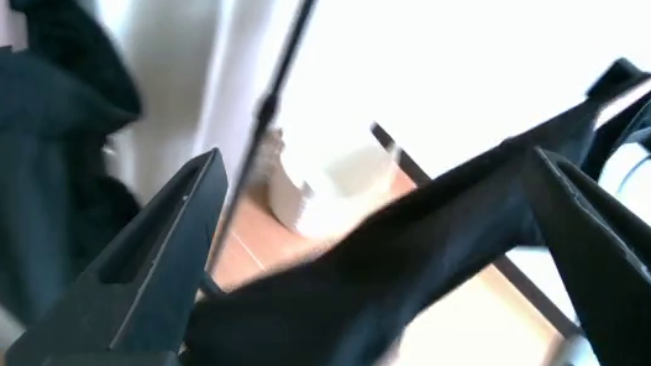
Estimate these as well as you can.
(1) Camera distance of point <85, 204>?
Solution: 28.9cm
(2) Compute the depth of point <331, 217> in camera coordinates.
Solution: 135.3cm
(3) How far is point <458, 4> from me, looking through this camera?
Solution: 132.8cm
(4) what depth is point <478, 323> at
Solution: 154.9cm
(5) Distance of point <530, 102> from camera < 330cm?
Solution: yes
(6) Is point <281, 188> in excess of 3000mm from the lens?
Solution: no
